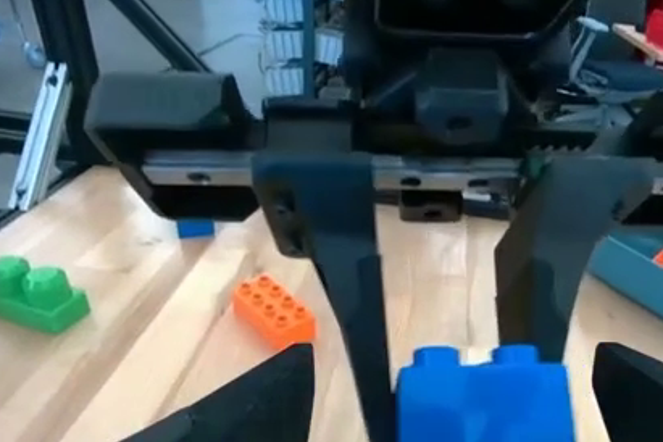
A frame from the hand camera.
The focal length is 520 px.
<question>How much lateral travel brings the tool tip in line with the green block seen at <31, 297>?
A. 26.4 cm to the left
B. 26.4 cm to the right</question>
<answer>A</answer>
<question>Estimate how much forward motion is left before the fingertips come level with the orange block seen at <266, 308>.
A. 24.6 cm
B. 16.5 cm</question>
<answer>A</answer>
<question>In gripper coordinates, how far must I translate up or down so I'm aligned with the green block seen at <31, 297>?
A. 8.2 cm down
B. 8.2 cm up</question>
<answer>A</answer>
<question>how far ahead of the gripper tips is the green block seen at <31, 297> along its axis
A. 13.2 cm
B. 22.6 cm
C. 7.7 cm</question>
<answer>B</answer>
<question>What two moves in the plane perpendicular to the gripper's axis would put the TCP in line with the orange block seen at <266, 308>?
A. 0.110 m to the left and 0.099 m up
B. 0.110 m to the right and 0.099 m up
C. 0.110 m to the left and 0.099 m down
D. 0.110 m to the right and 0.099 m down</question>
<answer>C</answer>
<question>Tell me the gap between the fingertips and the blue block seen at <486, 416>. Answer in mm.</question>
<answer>13 mm</answer>
